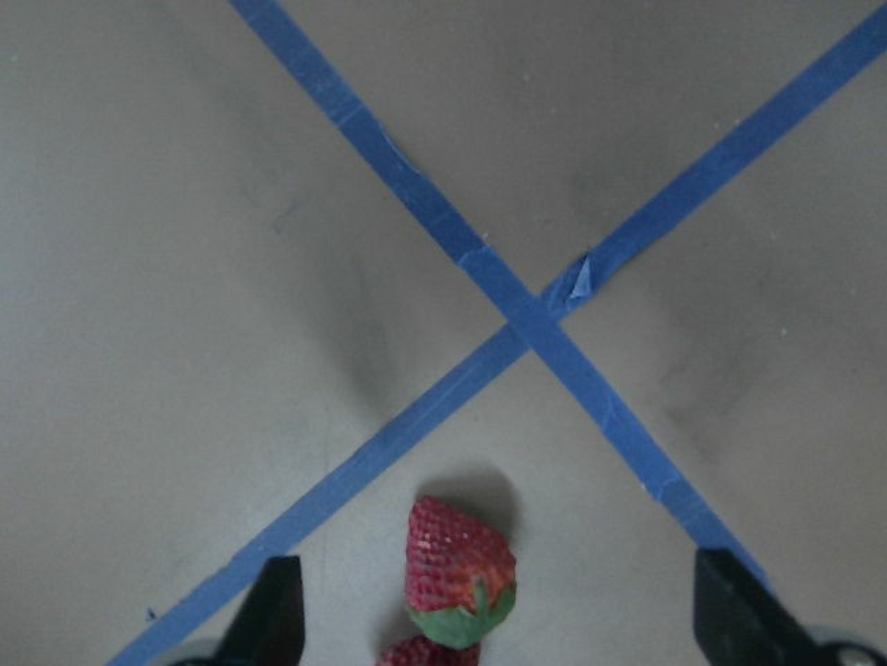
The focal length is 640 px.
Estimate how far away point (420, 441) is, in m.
0.189
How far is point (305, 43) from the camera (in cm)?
17.5
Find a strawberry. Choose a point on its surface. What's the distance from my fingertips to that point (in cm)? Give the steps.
Where the fingertips would meet: pixel (494, 567), depth ≈ 16.0 cm
Strawberry: pixel (460, 561), depth ≈ 17.0 cm
Forward = object depth − fingertip depth = 17.0 − 16.0 = 1.0 cm
Right of the fingertips ≈ -0.8 cm
Down from the fingertips ≈ 0.2 cm
Total distance = √(forward² + right² + down²) = √(1.0² + (-0.8)² + 0.2²) = 1.3 cm
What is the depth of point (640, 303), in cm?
18.0
